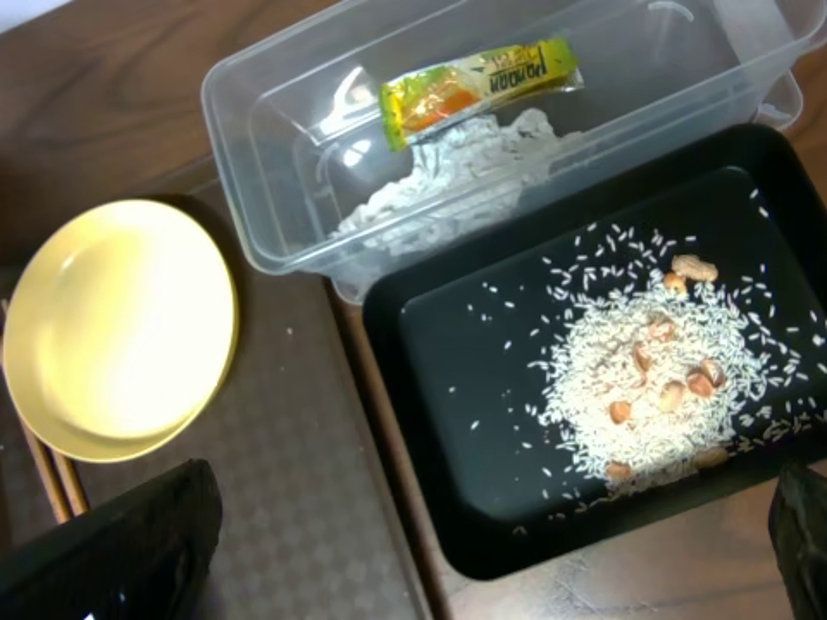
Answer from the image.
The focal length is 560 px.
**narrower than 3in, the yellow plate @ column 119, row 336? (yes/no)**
no

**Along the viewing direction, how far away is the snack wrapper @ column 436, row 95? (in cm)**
36.6cm

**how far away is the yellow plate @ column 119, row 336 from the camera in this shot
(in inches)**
16.1in

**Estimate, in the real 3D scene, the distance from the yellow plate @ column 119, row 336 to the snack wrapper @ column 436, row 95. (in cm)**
29.0cm

